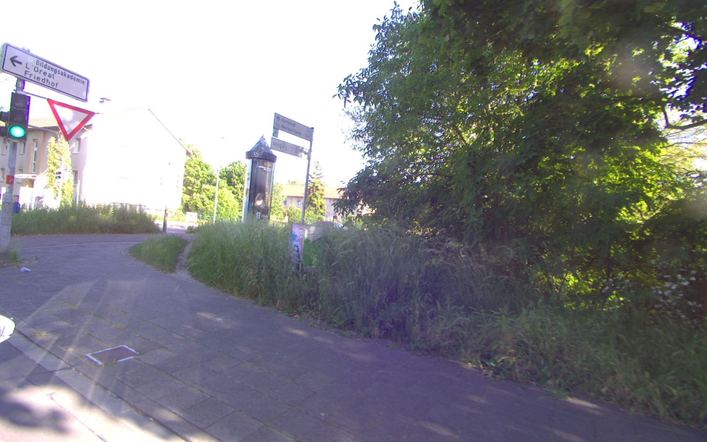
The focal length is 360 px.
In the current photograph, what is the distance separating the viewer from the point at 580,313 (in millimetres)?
5017

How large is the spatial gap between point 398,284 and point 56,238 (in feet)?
32.6

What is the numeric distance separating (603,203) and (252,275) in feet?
19.1

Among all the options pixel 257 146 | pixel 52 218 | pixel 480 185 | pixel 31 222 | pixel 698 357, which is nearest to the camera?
pixel 698 357

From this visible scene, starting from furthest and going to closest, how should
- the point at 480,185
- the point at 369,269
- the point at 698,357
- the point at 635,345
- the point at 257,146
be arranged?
the point at 257,146 > the point at 480,185 > the point at 369,269 > the point at 635,345 > the point at 698,357

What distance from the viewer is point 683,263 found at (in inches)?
221

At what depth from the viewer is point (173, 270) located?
7689 mm

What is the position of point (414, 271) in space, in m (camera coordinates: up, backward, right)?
(-0.62, -5.81, 0.94)

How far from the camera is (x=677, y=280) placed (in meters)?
5.76

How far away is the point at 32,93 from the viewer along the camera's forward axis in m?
6.72

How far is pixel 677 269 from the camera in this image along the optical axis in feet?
17.6

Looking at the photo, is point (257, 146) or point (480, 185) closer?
point (480, 185)

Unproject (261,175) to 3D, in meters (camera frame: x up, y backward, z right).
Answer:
(2.88, -19.66, -5.07)

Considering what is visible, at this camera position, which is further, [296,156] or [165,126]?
[165,126]

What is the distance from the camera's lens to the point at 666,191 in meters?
8.84

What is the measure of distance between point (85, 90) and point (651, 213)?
11.3m

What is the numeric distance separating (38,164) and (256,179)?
1147 inches

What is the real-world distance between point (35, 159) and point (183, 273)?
39.9m

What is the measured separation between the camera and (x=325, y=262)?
628 centimetres

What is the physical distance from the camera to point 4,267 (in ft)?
21.3

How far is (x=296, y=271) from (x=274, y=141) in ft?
7.15

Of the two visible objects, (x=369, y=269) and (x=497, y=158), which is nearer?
(x=369, y=269)

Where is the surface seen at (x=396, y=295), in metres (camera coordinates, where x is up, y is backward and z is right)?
(-0.95, -5.62, 0.65)
